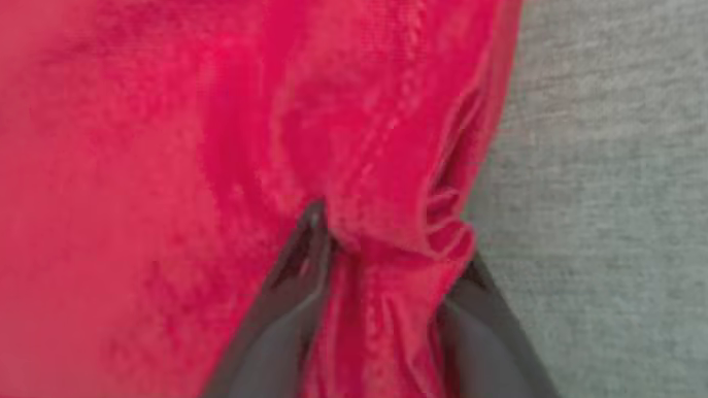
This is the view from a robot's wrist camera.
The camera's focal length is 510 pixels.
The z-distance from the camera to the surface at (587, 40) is 7.9 cm.
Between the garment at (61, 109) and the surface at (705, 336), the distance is 13.1 cm.
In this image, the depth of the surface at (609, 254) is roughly 8.7 cm.
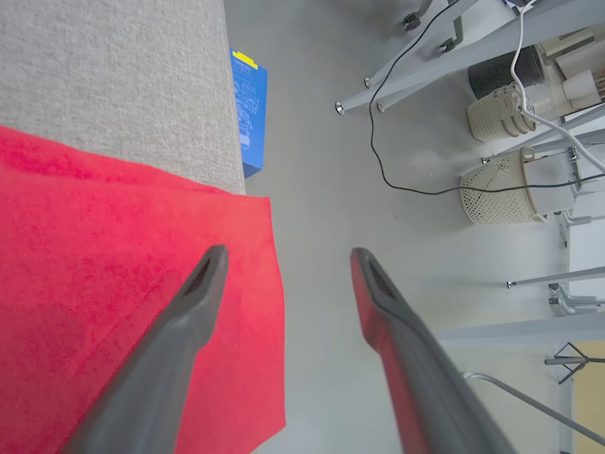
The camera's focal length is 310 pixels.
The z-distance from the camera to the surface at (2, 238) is 11.5 cm.
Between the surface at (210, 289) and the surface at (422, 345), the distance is 5.7 cm.
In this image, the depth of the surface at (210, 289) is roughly 8.8 cm.
